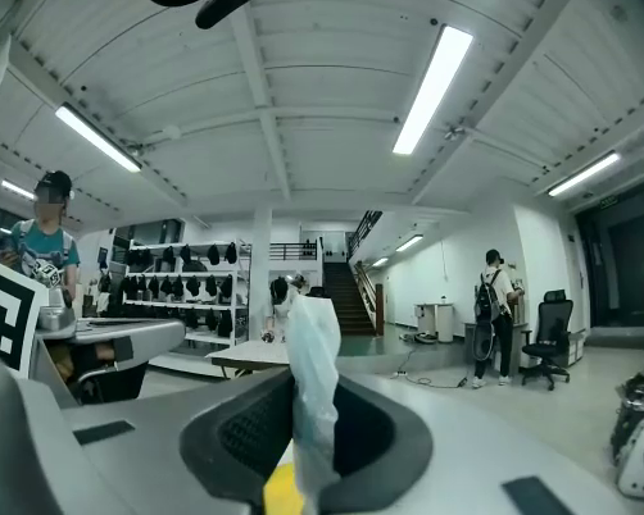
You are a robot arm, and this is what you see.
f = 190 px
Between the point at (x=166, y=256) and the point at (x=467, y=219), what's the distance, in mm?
4790 millimetres
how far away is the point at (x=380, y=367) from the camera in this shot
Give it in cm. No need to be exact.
253 centimetres
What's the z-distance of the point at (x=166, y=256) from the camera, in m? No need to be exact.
2.14 metres
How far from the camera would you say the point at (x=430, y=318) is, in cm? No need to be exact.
365 centimetres
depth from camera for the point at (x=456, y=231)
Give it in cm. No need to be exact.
333 centimetres
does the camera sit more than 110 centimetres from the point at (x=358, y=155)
yes
